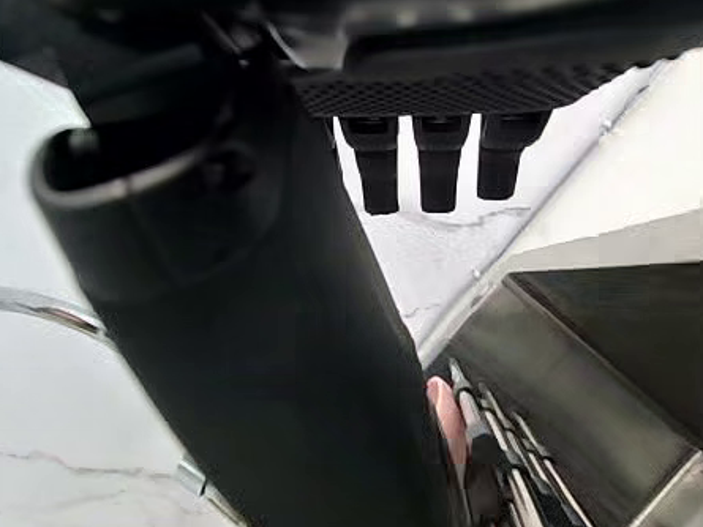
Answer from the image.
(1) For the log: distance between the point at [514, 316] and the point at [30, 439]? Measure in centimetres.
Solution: 55.8cm
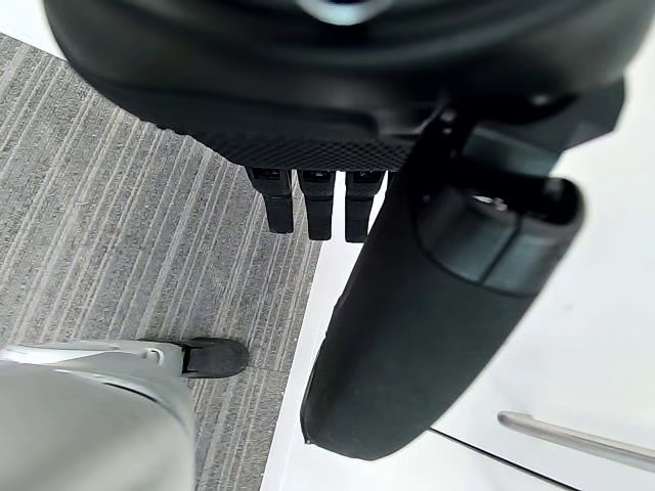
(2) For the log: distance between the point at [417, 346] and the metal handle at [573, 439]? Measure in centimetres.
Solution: 20.1cm
